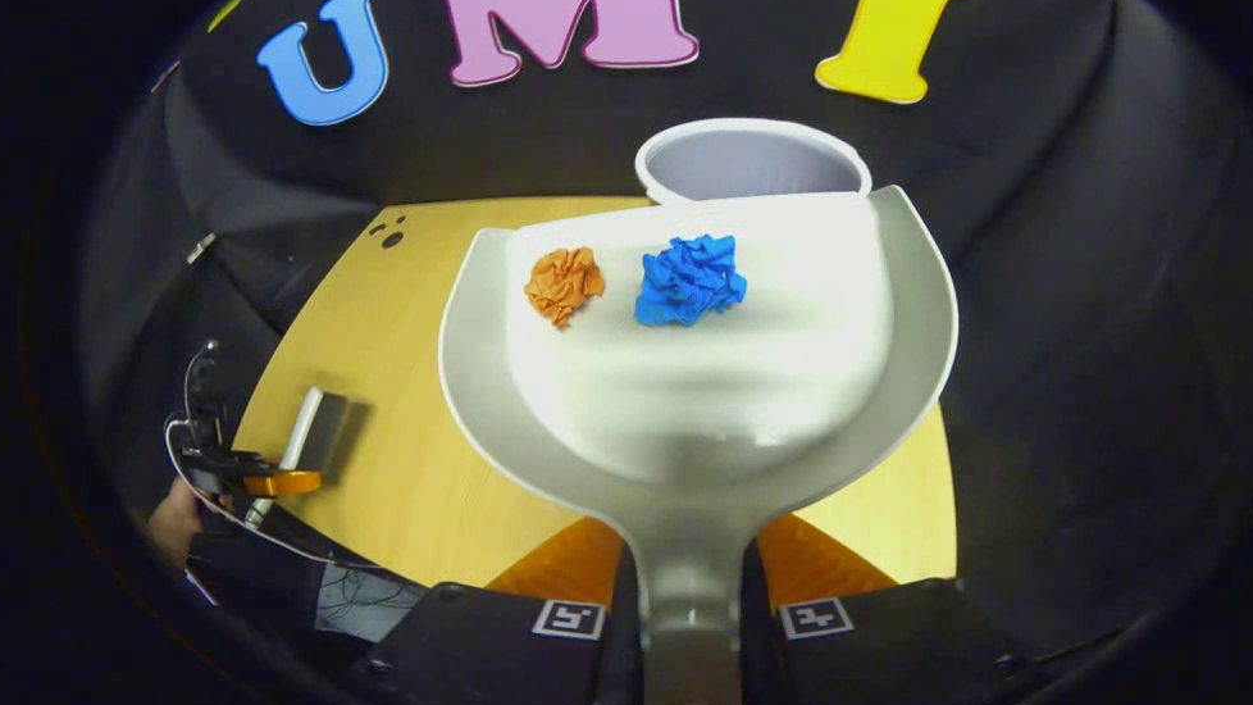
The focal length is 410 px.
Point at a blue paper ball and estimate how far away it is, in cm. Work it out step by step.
Pixel: (691, 280)
Edges: (642, 280), (746, 280)
Size in pixels = 746 − 642 = 104 px
Real size ≈ 4.3 cm
Depth = focal length × real size ÷ size in pixels = 410 × 4.3 ÷ 104 = 17.0 cm
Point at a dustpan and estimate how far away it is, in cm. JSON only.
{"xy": [698, 414], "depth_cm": 15.2}
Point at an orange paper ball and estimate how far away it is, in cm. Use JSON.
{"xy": [563, 283], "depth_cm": 17.7}
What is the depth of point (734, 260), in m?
0.174
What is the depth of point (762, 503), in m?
0.117
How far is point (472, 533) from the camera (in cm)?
29.5
